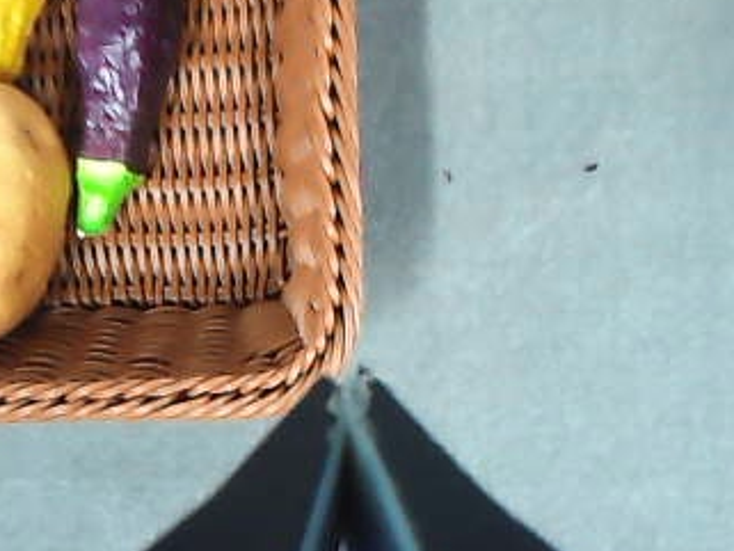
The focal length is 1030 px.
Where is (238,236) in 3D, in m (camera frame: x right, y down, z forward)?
(-0.048, -0.015, 0.386)

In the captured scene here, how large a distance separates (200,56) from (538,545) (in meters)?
0.323

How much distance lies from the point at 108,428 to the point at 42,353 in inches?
2.29

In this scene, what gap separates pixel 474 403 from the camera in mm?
388

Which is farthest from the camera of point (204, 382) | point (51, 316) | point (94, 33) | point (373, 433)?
point (51, 316)

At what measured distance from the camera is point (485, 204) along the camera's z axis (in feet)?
1.272

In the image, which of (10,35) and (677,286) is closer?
(10,35)

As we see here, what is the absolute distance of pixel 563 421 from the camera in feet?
1.266

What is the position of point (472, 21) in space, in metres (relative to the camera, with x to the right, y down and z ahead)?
(0.040, -0.097, 0.387)

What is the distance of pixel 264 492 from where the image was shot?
9.7 centimetres

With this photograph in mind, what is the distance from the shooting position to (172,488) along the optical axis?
397 millimetres

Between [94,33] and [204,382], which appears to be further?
[94,33]

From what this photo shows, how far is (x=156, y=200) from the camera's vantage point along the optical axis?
1.266 feet

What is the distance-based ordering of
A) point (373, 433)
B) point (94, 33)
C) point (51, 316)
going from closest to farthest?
1. point (373, 433)
2. point (94, 33)
3. point (51, 316)

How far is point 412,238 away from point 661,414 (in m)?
0.111

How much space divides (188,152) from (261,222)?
0.038m

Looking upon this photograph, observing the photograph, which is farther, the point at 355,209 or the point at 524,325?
the point at 524,325

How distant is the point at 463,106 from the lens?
0.388m

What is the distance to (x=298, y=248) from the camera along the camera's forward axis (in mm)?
361

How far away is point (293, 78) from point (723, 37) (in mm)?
161

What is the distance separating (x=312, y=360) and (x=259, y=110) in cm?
10.9

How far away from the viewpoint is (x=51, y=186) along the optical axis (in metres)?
0.344

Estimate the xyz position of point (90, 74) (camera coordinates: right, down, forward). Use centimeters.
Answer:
(-9.5, -6.9, 35.0)
